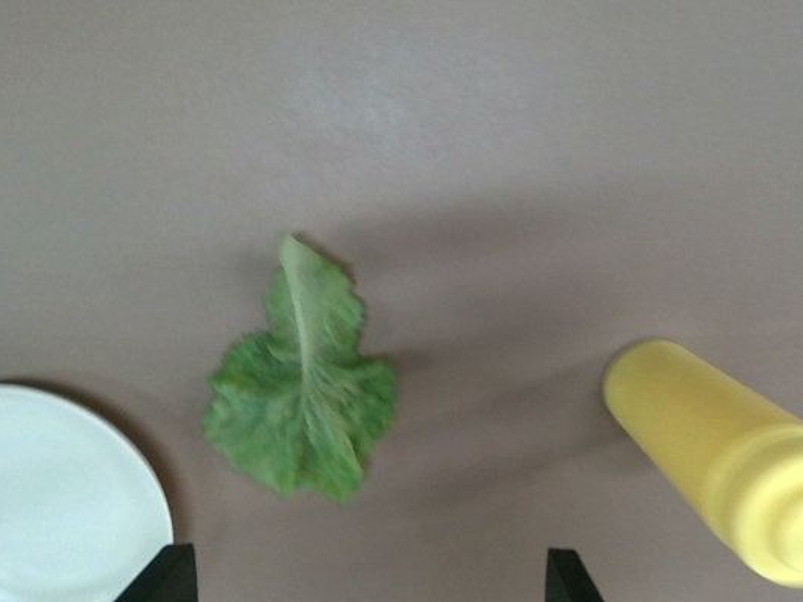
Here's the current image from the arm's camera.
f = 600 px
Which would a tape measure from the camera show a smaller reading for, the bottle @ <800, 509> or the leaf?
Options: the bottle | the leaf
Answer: the bottle
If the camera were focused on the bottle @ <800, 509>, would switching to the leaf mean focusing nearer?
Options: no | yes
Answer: no
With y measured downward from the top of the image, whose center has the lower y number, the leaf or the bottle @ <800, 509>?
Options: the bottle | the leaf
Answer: the leaf
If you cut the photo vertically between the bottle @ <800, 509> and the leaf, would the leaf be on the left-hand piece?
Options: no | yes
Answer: yes
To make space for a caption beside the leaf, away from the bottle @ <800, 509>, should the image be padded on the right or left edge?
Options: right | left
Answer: left
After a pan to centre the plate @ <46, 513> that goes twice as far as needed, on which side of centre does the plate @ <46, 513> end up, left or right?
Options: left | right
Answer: right
